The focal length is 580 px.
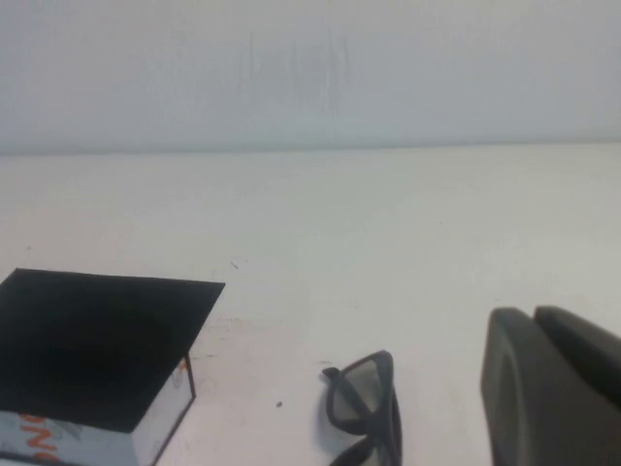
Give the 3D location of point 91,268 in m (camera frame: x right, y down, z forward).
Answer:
(-0.189, 0.026, 0.527)

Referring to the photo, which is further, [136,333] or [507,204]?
[507,204]

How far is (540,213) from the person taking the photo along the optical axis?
1.913ft

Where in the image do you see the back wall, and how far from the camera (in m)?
(310, 67), 0.718 m

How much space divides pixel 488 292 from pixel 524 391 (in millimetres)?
393

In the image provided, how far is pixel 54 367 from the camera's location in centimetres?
34.1

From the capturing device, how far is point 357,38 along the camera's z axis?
0.693 meters

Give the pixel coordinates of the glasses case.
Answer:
[97,339]

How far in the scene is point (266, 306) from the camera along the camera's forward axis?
46.1 centimetres

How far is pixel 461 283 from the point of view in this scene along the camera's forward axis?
0.476 meters

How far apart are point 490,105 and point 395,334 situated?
16.52 inches

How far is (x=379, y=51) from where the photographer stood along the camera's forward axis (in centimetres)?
69.9

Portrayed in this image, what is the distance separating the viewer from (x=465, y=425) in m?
0.341

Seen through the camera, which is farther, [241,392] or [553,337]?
[241,392]

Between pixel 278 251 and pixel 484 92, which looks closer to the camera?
pixel 278 251

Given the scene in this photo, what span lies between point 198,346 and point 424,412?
165 mm

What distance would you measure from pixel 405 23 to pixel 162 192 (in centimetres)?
34.1

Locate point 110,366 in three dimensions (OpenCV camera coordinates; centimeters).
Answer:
(-11.2, 7.4, 34.1)

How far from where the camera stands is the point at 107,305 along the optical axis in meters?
0.391
